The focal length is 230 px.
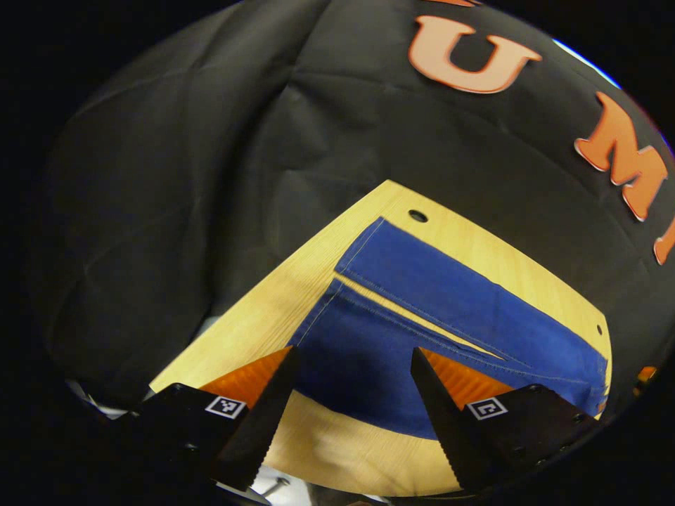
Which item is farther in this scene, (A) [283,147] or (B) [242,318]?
(A) [283,147]

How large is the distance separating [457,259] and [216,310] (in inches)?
43.67

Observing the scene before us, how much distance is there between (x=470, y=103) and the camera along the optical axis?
0.366 meters

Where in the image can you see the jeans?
[441,309]

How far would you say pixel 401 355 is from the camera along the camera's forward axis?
250mm

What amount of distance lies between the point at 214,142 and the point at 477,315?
74.5 centimetres

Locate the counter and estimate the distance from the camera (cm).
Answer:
(526, 267), 50.9 cm

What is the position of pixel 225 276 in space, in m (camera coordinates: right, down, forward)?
(-0.511, 0.116, 0.928)

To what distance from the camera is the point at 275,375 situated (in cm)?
10.6

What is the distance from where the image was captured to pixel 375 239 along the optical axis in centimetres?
41.3

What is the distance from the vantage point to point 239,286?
101.7cm

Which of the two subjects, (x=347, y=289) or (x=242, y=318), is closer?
(x=242, y=318)

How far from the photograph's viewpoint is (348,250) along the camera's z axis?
14.73 inches

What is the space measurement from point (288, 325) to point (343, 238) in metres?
0.207

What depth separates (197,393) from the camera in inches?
2.63

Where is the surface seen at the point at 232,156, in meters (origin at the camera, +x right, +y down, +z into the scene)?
(-0.320, -0.327, 0.565)

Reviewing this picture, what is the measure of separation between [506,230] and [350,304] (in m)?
0.621

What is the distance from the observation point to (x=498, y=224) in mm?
580

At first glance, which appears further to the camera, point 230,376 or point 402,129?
point 402,129
